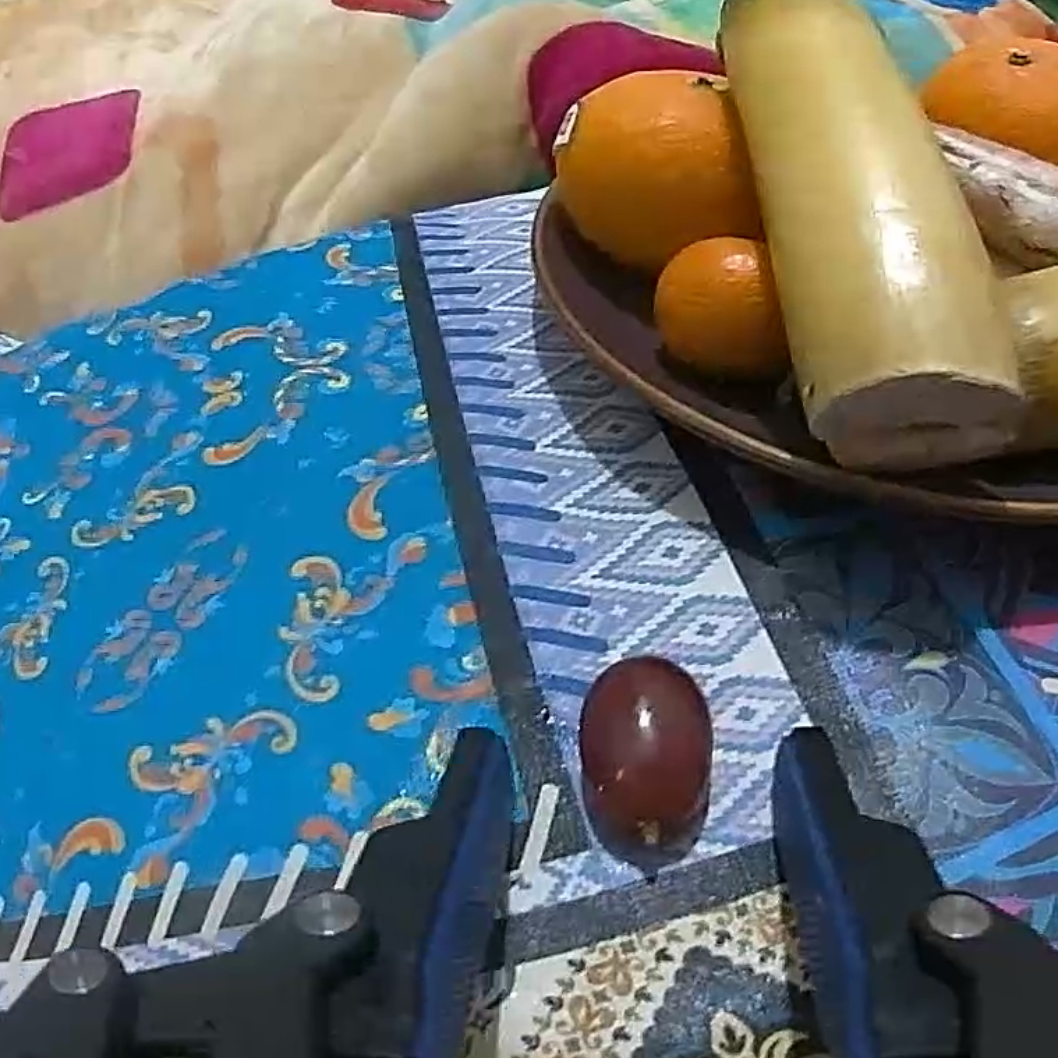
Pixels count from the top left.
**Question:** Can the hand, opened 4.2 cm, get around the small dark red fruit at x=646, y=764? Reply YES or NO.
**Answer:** YES.

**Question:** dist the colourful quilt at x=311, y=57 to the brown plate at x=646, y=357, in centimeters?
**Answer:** Around 37.5 cm.

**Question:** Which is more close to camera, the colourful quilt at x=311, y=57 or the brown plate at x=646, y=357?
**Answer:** The brown plate.

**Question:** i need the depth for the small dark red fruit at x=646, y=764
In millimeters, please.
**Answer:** Around 114 mm.

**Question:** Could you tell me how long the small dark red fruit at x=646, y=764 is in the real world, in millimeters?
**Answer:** Around 31 mm.

